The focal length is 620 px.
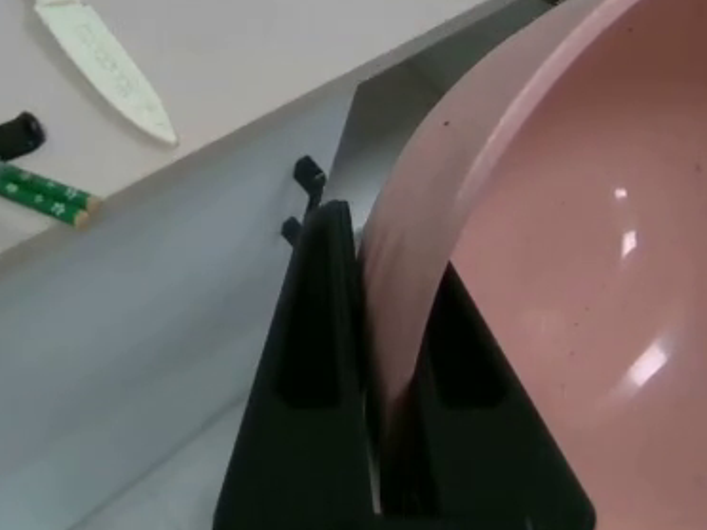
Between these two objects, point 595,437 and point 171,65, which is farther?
point 171,65

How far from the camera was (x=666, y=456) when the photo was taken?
16.7cm

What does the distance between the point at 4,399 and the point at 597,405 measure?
0.330 m

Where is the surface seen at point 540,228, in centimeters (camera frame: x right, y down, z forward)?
(4.5, -0.9, 15.2)

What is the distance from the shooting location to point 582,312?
0.163 meters

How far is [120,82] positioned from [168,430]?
17.50 inches

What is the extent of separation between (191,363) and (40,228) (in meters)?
0.305

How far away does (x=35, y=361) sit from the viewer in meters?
0.346

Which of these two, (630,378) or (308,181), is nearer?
(630,378)

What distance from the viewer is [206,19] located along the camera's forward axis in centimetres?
34.7

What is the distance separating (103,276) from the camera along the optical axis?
0.332 meters

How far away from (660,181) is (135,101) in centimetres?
24.5

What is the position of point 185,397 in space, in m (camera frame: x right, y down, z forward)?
(-0.168, 0.133, 0.614)

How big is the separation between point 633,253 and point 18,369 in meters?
0.320

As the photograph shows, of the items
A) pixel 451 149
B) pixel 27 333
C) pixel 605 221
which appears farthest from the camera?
pixel 27 333

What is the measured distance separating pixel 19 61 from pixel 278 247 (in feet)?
0.796

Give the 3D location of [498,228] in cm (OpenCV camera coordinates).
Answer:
(3.4, -0.8, 14.6)

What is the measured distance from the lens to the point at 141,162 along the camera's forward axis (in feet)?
0.953

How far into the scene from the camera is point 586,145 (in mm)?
147

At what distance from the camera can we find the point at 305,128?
1.249 ft

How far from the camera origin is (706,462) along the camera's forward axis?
165 mm

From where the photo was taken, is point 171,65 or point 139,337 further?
point 139,337

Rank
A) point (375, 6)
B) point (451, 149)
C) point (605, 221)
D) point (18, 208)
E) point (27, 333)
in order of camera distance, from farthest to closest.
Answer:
point (375, 6)
point (27, 333)
point (18, 208)
point (605, 221)
point (451, 149)
